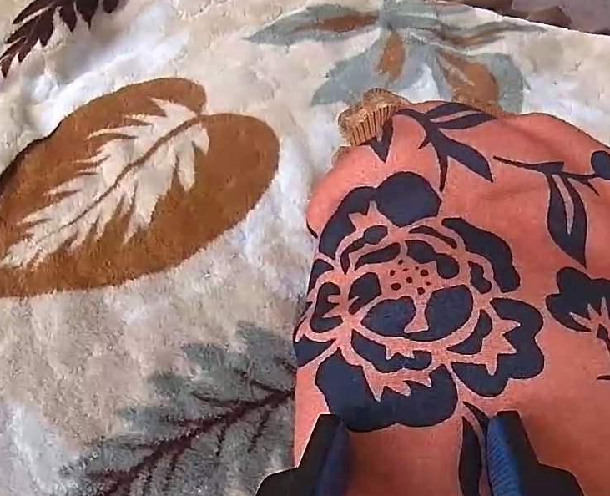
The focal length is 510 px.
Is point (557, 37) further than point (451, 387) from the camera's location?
Yes

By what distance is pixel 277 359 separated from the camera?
0.587ft

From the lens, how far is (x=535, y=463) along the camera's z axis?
85 mm

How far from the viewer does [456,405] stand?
0.373 ft

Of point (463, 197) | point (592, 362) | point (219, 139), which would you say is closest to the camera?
point (592, 362)

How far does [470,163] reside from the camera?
155 mm

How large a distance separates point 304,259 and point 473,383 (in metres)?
0.094

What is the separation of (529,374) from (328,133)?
0.488ft

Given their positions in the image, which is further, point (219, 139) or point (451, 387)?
point (219, 139)

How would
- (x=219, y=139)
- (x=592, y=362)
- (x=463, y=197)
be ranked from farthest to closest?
(x=219, y=139) → (x=463, y=197) → (x=592, y=362)

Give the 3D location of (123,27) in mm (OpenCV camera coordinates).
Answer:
(-109, -126, 266)

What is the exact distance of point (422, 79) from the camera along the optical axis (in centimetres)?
24.7

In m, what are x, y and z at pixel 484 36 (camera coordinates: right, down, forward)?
(0.096, -0.122, 0.262)

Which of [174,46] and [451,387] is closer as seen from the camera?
[451,387]

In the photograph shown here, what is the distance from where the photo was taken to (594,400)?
0.105m

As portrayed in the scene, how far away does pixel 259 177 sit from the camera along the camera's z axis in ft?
0.704

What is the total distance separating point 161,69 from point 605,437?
252 millimetres

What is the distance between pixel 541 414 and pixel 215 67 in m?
0.220

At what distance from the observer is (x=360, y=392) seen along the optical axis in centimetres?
12.3

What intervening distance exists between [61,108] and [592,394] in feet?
0.851

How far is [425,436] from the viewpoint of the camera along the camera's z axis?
11.2cm

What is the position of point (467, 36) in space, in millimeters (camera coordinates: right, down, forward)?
(86, -121, 263)

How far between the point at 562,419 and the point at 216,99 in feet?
0.664
